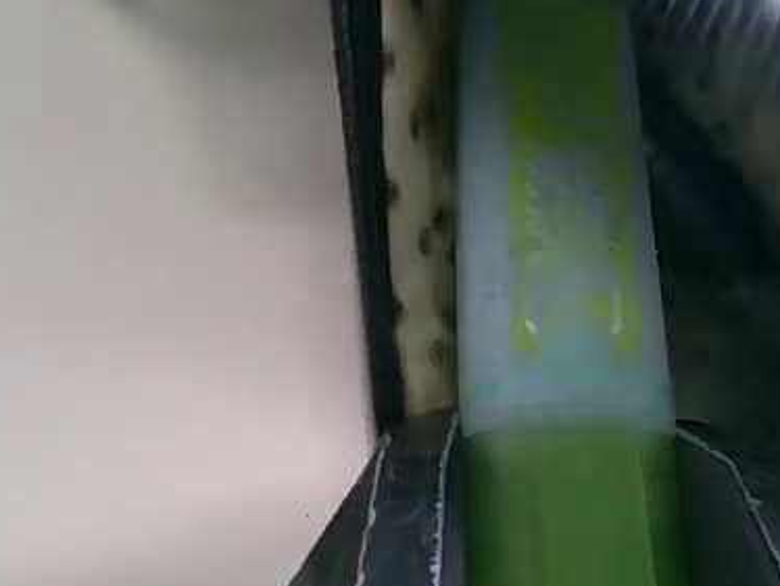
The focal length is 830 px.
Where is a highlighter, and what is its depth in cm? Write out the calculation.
Position in the image: (555, 267)
Endpoints: (457, 358), (666, 349)
Size in the image = √((666 − 457)² + (358 − 349)²) = 209 px
Physical size ≈ 2.3 cm
Distance from the camera = focal length × physical size ÷ size in the image = 830 × 2.3 ÷ 209 = 9.1 cm
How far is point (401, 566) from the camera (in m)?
0.07
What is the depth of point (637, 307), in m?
0.09
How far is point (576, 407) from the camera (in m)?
0.08
